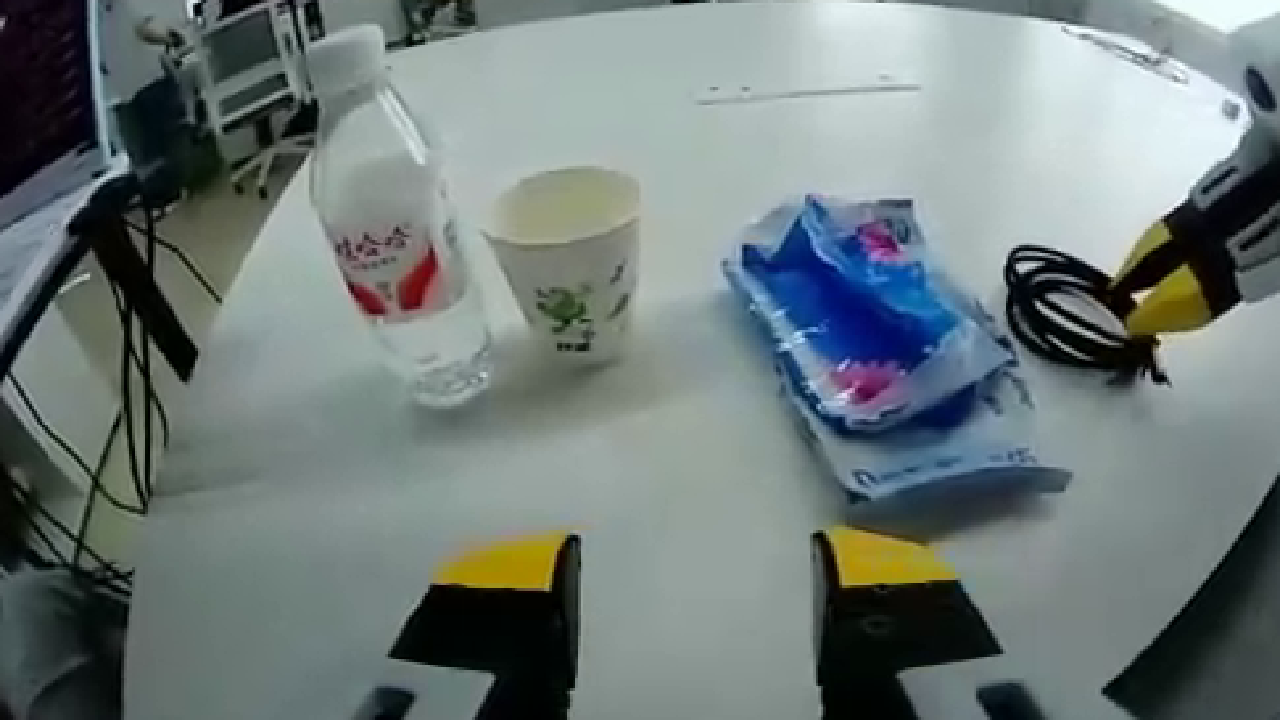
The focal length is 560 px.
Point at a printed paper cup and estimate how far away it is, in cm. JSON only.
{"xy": [571, 262], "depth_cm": 22.6}
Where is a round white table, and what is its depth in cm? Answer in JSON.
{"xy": [705, 104], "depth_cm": 56.0}
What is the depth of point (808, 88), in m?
0.60
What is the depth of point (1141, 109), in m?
0.68
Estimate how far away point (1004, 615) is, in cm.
16.4
